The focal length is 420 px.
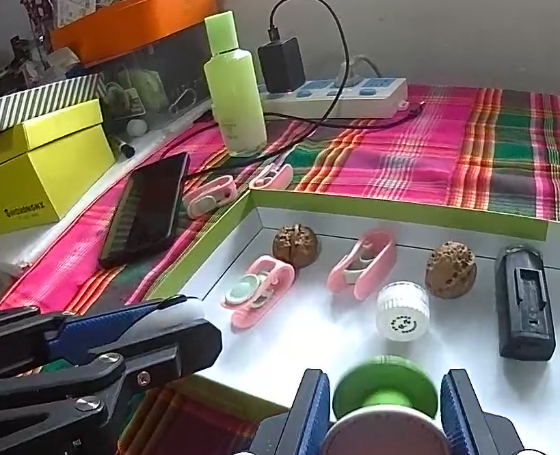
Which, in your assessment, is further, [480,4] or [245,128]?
[480,4]

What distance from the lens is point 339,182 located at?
0.348m

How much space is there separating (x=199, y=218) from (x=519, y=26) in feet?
1.587

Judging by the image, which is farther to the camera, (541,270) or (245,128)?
(245,128)

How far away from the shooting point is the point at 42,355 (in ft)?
0.485

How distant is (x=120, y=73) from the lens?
0.607 m

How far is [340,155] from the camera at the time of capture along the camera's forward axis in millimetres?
385

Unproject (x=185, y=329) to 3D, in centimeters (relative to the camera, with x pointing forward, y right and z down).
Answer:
(14.4, -3.4, 3.5)

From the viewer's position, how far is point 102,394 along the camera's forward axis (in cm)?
10.6

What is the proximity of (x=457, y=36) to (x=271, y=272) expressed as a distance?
18.87 inches

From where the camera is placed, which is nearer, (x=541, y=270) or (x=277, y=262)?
(x=541, y=270)

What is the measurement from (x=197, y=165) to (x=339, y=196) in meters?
0.239

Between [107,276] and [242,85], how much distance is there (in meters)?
0.221

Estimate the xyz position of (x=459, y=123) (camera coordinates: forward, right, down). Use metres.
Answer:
(0.403, 0.182, -0.114)

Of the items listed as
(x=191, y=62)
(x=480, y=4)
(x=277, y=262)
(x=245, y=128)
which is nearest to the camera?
(x=277, y=262)

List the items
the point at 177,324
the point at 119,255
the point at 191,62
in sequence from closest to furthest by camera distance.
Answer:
the point at 177,324 → the point at 119,255 → the point at 191,62

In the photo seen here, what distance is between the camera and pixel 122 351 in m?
0.130

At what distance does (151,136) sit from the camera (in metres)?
0.624

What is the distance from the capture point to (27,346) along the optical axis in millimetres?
143

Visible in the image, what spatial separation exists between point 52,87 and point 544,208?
0.554 meters

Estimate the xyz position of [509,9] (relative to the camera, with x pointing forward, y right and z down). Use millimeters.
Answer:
(462, 290, -313)

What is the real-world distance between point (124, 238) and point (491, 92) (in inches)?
17.43

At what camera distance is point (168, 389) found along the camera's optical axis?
223 mm
